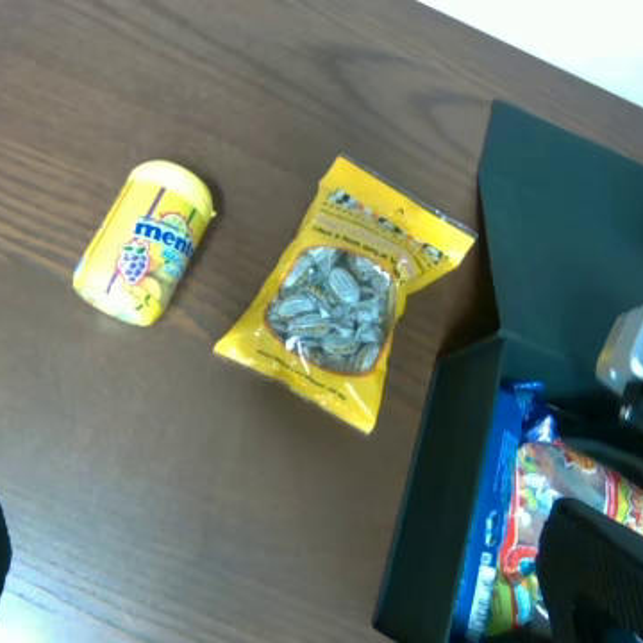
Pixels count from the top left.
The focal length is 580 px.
Query: left/right distance from the fingertips to the small yellow can at pixel (147, 238)
Measure in inches.
Result: left by 2.8 inches
Query: Robot, is the yellow snack packet at pixel (377, 243) under 30 inches from your finger tips?
Result: yes
Query: Estimate depth: the small yellow can at pixel (147, 238). Measure in inches.
Result: 13.1 inches
